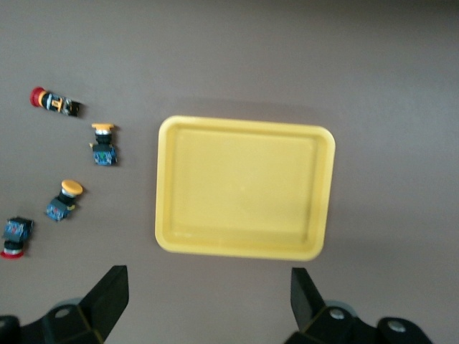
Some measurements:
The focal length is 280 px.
gripper advance to level with the yellow tray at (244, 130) = 374 mm.
wrist-cam end effector alignment to the yellow tray = Right 39 mm, then up 98 mm.
